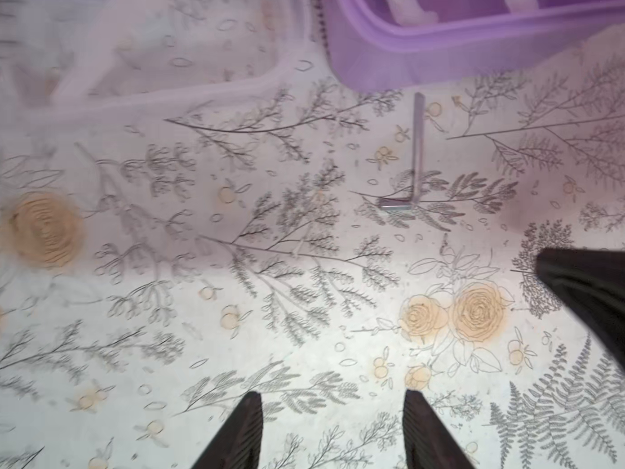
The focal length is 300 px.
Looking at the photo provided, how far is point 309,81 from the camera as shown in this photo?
17.6 centimetres

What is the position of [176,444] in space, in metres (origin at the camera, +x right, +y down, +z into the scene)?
(-0.081, 0.119, 0.189)

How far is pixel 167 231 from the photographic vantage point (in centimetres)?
17.8

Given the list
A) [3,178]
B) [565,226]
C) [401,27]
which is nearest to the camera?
[401,27]

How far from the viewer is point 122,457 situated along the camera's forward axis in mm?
187

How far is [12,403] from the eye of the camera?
0.591 feet

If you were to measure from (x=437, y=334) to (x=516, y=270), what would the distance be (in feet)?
0.224

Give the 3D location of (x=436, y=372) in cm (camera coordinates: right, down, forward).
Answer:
(8.4, 8.7, 19.8)

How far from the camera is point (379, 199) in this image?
0.607 feet

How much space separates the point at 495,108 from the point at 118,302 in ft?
0.830

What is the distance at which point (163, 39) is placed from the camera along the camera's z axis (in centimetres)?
16.9

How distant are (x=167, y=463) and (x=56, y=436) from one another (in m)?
0.063

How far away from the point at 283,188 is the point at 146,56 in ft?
0.318

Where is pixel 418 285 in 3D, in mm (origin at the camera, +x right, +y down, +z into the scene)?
(70, 31, 191)

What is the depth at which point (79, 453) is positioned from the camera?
18.5 centimetres

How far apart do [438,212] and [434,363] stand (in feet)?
0.309

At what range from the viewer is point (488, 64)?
16.3cm

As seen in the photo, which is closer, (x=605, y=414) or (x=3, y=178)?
(x=3, y=178)

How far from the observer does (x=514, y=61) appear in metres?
0.166

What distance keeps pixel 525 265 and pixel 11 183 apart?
30.8 centimetres

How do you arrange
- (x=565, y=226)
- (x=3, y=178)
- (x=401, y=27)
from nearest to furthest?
(x=401, y=27)
(x=3, y=178)
(x=565, y=226)

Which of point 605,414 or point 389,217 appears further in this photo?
point 605,414
